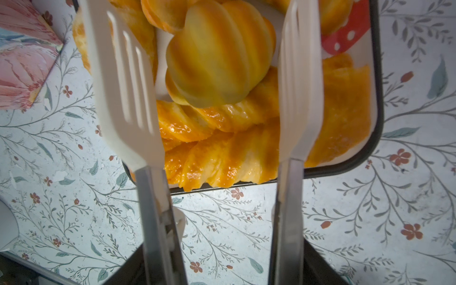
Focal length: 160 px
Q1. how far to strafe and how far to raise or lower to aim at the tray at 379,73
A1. right 126 millimetres, then up 73 millimetres

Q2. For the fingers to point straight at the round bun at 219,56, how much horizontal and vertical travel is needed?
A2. left 3 millimetres, then up 86 millimetres

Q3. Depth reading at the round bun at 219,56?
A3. roughly 95 millimetres

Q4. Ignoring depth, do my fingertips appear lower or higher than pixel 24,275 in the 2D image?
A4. higher

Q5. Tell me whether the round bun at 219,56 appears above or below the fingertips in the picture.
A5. above

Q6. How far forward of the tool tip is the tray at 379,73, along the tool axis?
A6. roughly 74 millimetres

